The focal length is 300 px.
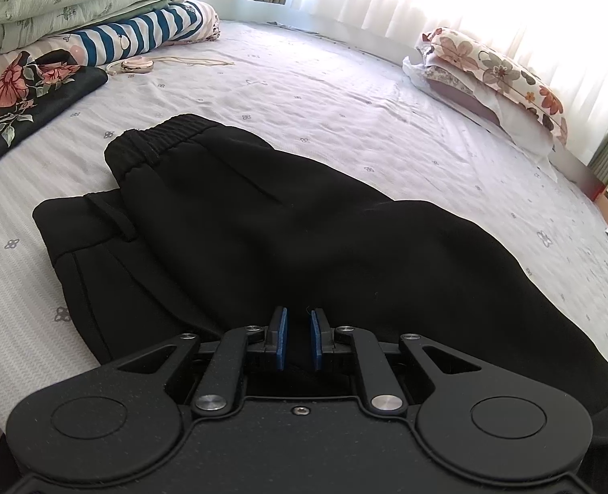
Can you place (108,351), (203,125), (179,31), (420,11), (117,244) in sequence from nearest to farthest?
(108,351)
(117,244)
(203,125)
(179,31)
(420,11)

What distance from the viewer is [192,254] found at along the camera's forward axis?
0.163 metres

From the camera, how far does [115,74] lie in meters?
0.366

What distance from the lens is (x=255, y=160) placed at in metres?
0.219

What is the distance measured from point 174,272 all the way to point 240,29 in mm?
1228

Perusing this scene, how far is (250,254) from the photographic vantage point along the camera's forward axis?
0.176m

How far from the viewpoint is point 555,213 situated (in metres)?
0.569

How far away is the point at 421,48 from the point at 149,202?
141.4 centimetres

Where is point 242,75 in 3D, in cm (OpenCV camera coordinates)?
(-11.2, -31.4, 47.9)

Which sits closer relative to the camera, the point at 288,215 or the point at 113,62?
the point at 288,215

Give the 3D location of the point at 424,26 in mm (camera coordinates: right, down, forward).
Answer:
(616, -1112, 1119)

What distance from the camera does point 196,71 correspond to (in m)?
0.443

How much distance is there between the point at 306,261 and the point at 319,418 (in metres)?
0.122

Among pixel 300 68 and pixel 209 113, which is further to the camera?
pixel 300 68

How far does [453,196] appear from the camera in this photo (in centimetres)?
36.9

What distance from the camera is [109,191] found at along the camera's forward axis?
0.187 meters

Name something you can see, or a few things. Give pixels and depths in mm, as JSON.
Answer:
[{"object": "bed sheet", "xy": [342, 111], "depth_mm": 463}]

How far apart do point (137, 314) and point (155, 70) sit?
0.474 meters
